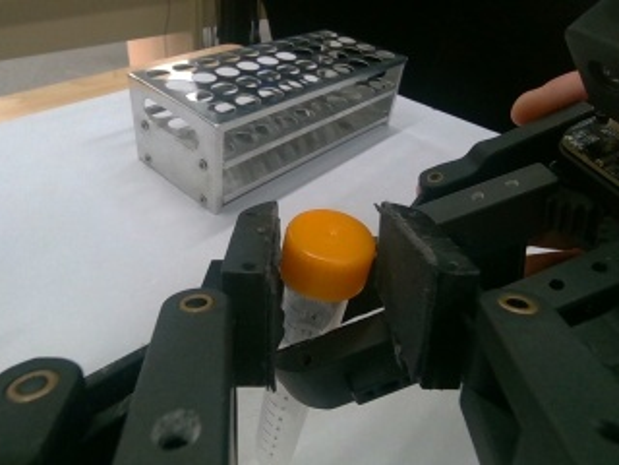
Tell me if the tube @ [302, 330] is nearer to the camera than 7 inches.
yep

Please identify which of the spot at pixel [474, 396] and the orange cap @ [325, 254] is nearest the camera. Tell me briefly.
Looks like the spot at pixel [474, 396].

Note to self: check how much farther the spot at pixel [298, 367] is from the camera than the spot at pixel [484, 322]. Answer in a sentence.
My estimate is 1.4 inches.

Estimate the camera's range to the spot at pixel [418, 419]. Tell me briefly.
8.3 inches, roughly.

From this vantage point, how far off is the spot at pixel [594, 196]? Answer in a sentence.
That's 4.5 inches.

